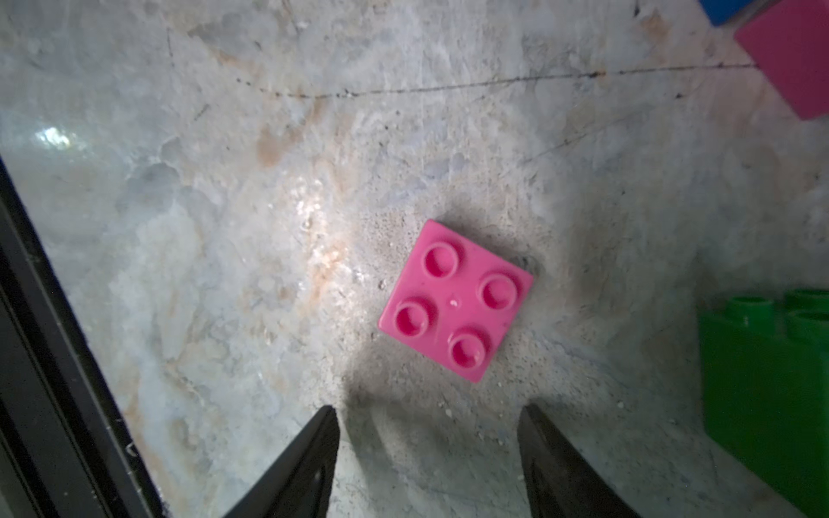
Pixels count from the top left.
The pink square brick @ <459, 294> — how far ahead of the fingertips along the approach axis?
0.8 cm
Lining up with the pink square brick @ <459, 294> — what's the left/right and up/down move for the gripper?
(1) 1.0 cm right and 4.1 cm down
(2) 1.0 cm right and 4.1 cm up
2
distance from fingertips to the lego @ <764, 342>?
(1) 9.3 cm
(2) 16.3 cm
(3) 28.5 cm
1
